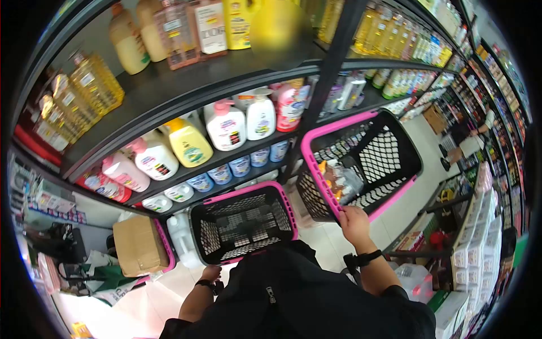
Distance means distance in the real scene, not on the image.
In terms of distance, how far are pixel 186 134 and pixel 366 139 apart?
871mm

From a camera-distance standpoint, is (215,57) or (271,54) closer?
(215,57)

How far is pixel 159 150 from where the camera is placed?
17.76 inches

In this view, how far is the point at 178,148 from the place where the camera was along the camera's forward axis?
0.467 metres

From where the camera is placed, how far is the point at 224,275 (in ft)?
2.052

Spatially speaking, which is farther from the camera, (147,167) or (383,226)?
(383,226)

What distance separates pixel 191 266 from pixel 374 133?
4.035ft

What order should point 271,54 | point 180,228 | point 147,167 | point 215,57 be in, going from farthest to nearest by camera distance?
point 180,228 → point 147,167 → point 271,54 → point 215,57

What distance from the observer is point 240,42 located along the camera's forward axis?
0.348 meters

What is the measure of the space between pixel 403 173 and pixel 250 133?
2.450 ft

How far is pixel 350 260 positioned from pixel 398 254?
1202 mm

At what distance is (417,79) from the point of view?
0.744 meters

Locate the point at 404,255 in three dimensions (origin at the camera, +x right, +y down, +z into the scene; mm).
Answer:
(1173, 784, 1044)

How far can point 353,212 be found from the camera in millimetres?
453

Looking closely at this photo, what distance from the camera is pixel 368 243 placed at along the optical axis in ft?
1.275

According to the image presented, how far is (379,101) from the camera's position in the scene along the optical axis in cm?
85.4

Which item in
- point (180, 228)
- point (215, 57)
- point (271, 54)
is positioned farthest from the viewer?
point (180, 228)

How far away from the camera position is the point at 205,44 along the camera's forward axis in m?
0.306

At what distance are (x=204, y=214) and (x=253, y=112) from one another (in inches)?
30.27

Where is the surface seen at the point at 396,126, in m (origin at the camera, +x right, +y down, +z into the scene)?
(0.618, -0.198, 0.680)

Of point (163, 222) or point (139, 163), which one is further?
point (163, 222)

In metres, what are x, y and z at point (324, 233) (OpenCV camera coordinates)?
(0.445, 0.565, 1.343)

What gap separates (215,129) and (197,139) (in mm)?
66
